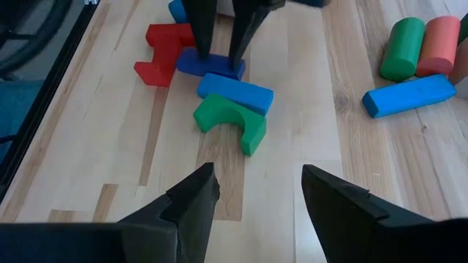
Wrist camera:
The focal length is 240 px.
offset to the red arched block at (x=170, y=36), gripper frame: Left: 91 millimetres, then up: 63 millimetres, then forward: 198 millimetres
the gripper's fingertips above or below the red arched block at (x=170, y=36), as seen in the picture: Below
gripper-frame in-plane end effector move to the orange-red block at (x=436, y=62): Right: 175 millimetres, then up: 39 millimetres
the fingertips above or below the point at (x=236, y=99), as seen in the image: Below
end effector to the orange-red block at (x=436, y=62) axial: 135 millimetres
